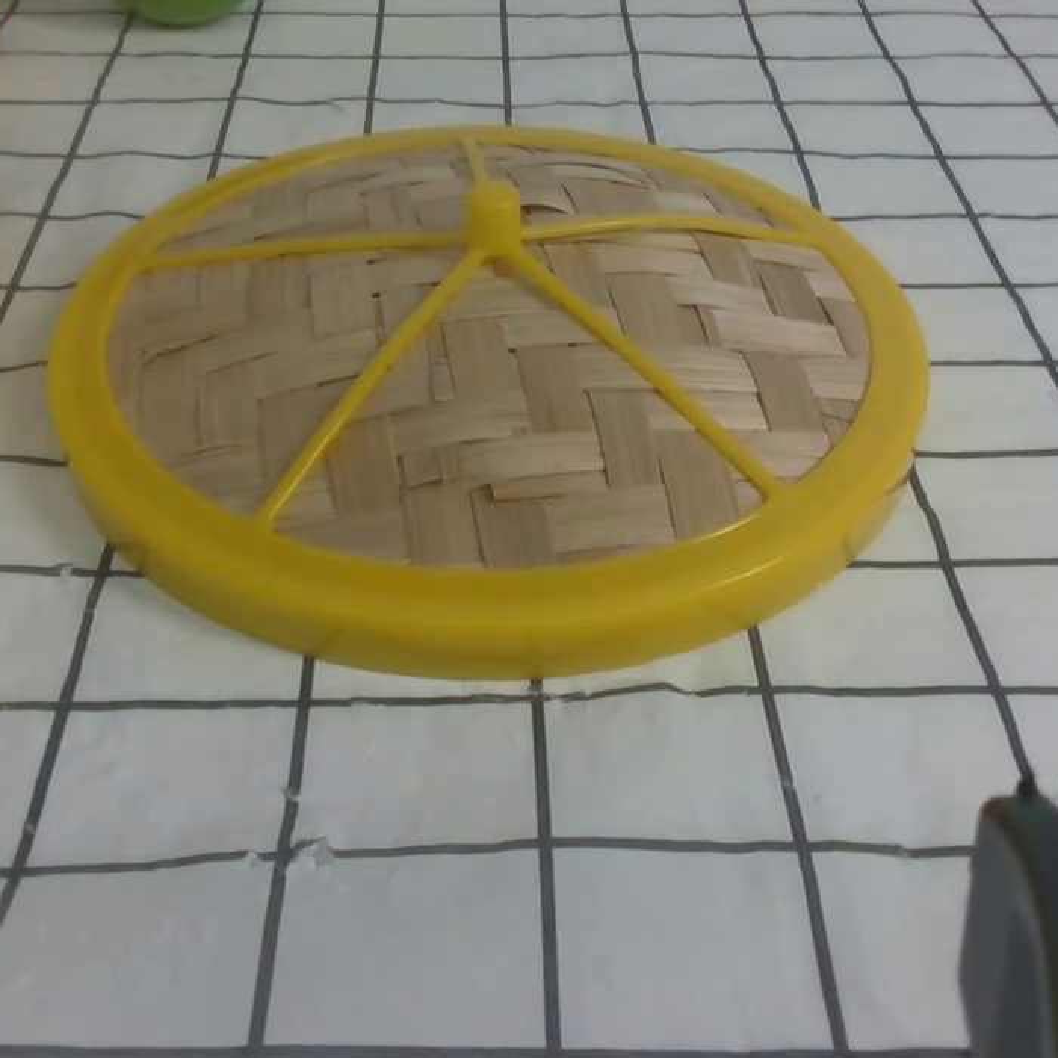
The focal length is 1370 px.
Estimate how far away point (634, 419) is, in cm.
31.0
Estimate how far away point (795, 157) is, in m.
0.45
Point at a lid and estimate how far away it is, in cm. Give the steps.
Location: (498, 392)
Edges: (50, 403), (927, 403)
Apparent size = 927 − 50 = 877 px
Physical size ≈ 20.9 cm
Distance from the camera = focal length × physical size ÷ apparent size = 1370 × 20.9 ÷ 877 = 32.6 cm
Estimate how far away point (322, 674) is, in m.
0.29
